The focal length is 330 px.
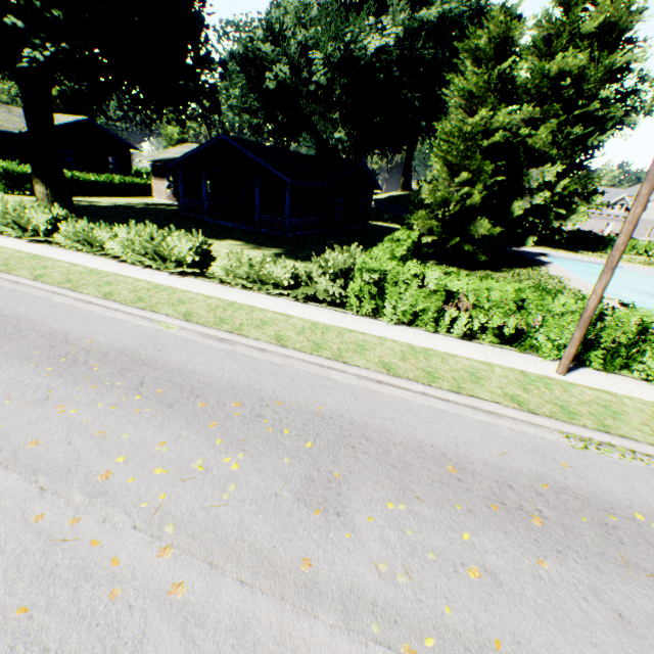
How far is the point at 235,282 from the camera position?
1140cm

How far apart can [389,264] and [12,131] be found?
116 feet

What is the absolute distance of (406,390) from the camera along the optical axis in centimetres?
678

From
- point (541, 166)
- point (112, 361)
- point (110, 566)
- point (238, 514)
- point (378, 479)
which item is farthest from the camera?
point (541, 166)

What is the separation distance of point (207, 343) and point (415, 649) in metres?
6.38

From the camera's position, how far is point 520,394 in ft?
22.8

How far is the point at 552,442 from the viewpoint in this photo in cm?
580

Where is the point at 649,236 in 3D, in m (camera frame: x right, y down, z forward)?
(48.00, -13.47, 48.69)

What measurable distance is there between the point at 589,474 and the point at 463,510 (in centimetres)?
253

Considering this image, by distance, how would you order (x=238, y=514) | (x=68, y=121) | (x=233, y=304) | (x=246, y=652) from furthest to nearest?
(x=68, y=121) > (x=233, y=304) > (x=238, y=514) > (x=246, y=652)

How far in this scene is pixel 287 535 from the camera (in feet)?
12.2

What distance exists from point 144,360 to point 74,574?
13.5 feet

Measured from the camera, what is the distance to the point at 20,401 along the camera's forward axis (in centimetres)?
516

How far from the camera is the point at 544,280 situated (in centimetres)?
1895

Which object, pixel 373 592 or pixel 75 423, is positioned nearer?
pixel 373 592

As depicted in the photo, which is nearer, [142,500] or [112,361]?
[142,500]

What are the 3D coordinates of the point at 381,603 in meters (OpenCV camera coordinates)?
(0.54, 2.72, 3.22)

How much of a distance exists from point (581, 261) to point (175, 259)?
36105 millimetres

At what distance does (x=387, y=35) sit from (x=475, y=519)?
3598cm

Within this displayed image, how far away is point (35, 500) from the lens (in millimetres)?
3744

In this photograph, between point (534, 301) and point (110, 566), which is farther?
point (534, 301)

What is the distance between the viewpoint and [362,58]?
26375mm

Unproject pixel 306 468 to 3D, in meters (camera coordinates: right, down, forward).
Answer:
(-0.30, 2.00, 4.62)
